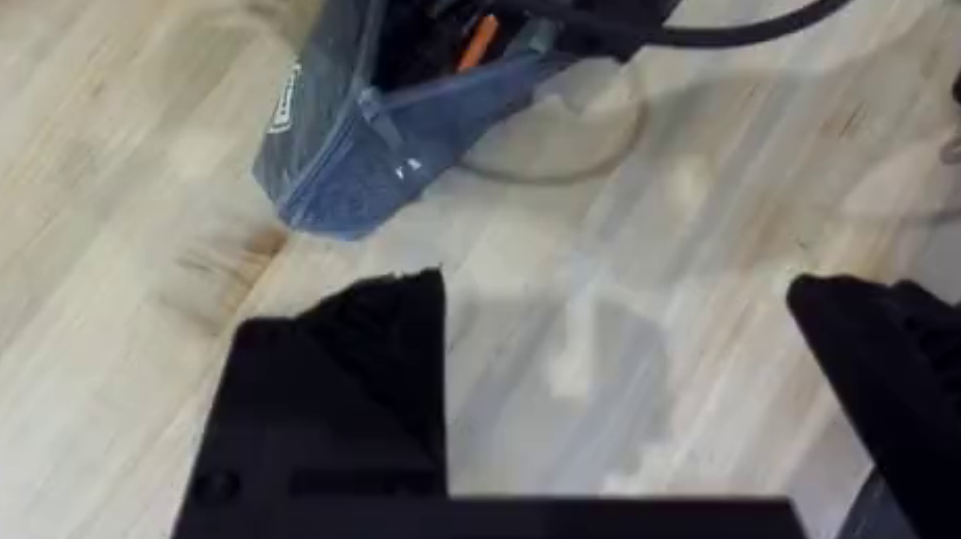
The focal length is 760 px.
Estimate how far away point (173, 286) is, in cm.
43.5
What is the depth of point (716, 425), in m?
0.44
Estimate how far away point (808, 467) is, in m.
0.44
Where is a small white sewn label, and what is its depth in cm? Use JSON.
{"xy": [279, 123], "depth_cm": 41.7}
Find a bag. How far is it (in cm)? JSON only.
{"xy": [373, 132], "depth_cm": 36.4}
